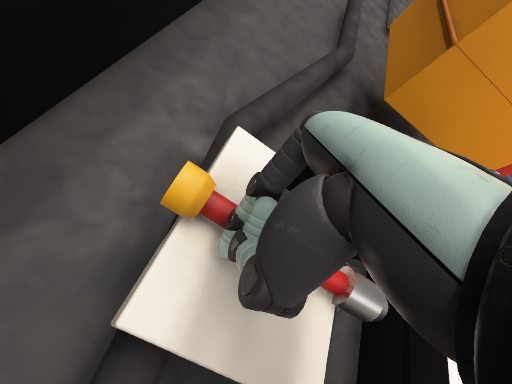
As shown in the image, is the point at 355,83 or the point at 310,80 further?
the point at 355,83

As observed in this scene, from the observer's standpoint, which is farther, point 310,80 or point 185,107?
point 310,80

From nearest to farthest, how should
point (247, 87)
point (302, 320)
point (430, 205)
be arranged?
1. point (430, 205)
2. point (302, 320)
3. point (247, 87)

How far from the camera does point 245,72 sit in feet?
1.202

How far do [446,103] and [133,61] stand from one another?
369 millimetres

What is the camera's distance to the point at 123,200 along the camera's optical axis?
21.9 cm

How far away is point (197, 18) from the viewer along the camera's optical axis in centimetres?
36.1

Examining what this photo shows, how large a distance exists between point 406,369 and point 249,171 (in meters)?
0.221

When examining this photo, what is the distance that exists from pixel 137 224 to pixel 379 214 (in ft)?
0.667

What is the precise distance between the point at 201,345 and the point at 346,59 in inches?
19.73

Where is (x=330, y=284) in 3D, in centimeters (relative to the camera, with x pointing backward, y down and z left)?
(-18.3, 6.5, -5.3)

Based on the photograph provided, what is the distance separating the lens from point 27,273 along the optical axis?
0.562 ft

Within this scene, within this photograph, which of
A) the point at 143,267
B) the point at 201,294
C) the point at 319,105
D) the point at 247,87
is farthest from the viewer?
the point at 319,105

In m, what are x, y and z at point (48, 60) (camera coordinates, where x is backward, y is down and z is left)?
(-0.184, -0.093, 0.147)

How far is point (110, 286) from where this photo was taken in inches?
7.51

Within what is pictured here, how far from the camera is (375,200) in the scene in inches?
2.46

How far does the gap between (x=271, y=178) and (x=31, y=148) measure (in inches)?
7.68

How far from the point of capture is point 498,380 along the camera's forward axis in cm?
3.7

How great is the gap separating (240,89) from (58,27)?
20.8 cm

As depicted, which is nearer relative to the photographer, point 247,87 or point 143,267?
point 143,267

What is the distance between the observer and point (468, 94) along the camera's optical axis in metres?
0.301

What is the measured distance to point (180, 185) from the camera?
0.147m

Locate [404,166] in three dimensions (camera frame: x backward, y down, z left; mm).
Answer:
(-63, -6, -36)
